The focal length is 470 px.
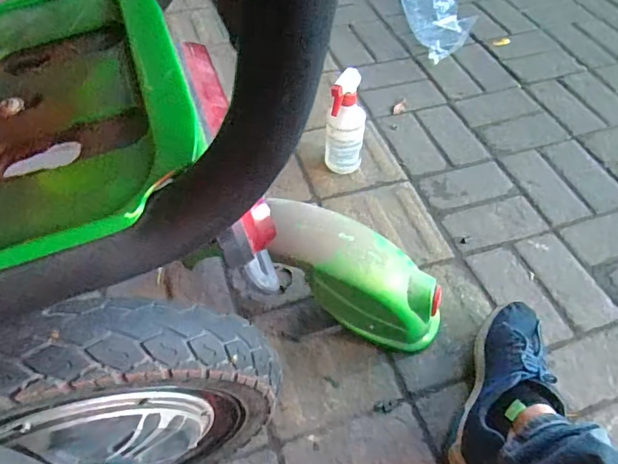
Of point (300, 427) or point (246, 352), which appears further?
point (300, 427)

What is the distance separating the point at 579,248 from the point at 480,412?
17.10 inches

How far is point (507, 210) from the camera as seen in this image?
910 mm

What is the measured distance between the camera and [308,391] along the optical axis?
67.6 cm

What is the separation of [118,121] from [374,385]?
605mm

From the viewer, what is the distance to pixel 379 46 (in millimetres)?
1255

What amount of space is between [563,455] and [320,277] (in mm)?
332

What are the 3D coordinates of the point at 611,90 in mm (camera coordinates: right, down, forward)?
(738, -346, 1144)

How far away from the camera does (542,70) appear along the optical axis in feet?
3.899

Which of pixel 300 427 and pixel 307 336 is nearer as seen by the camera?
pixel 300 427

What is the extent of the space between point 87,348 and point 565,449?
47.5cm

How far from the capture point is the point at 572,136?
1.054m

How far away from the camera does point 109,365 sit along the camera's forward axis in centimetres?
29.8

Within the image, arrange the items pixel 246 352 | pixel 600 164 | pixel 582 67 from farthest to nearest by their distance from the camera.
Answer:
pixel 582 67 → pixel 600 164 → pixel 246 352

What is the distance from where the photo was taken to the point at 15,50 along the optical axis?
19.2cm

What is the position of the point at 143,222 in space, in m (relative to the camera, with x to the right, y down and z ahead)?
(-0.049, -0.003, 0.139)

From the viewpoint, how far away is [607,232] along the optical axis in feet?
2.882

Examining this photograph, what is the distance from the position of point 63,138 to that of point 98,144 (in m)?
0.016

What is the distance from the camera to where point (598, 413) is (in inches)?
26.57

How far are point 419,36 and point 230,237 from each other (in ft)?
3.995

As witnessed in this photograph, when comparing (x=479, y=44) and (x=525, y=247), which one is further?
(x=479, y=44)

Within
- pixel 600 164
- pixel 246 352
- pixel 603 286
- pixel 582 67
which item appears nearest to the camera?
pixel 246 352

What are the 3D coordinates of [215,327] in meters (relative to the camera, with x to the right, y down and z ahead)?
(-0.071, 0.072, 0.355)
